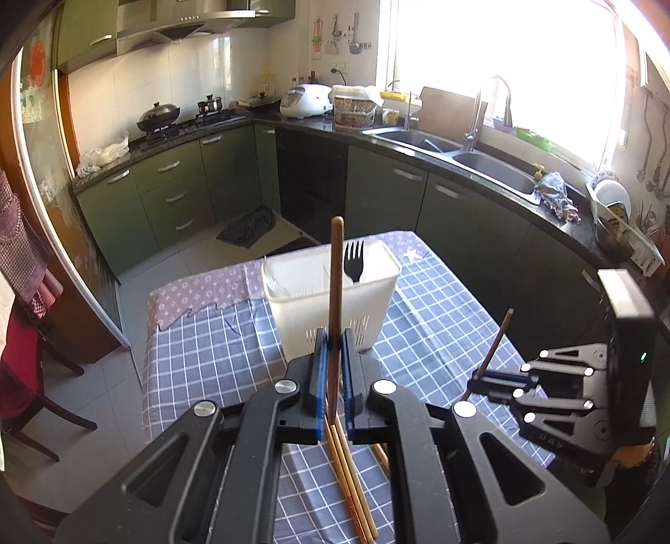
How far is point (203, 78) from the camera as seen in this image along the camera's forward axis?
139.3 centimetres

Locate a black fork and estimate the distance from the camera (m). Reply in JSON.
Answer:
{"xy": [354, 259], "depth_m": 0.312}

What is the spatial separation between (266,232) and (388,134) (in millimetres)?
1102

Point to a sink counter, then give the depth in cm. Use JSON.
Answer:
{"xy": [460, 155], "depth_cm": 91.7}

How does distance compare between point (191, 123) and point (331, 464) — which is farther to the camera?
point (191, 123)

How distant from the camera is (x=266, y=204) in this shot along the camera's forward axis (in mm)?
1916

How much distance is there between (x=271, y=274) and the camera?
28.0 cm

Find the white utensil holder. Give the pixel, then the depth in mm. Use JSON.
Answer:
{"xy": [301, 315], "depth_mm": 262}

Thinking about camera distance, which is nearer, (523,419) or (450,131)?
(523,419)

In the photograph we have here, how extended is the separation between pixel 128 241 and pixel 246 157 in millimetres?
1004

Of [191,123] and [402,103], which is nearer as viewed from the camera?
[402,103]

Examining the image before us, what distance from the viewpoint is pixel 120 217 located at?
1.166 meters

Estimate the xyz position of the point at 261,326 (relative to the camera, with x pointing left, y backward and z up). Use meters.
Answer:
(0.116, -0.400, -0.084)

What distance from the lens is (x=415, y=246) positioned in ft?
1.849

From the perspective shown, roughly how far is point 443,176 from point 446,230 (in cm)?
20.5

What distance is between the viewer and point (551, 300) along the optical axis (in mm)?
640

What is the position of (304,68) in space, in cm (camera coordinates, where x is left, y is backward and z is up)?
(21.2, -148.9, 155.8)

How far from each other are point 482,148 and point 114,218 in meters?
2.118

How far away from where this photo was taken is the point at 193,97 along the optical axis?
4.751 feet

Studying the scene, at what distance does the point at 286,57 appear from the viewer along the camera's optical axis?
1508mm
